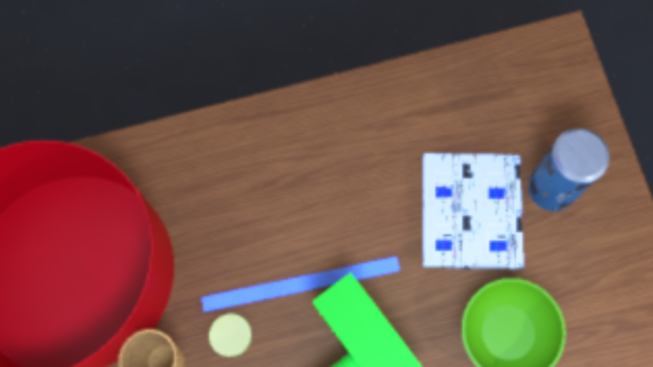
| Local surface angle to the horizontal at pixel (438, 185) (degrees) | 0 |
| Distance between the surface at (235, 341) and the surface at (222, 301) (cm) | 4.5 |
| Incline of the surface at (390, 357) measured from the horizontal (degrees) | 0 |
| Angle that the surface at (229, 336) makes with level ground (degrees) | 0 |
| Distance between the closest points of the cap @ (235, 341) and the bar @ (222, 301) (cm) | 0.9 |
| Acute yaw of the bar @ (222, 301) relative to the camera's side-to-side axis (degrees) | 11 |
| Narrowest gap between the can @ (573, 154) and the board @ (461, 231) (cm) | 1.0 |
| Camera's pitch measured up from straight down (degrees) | 15 |
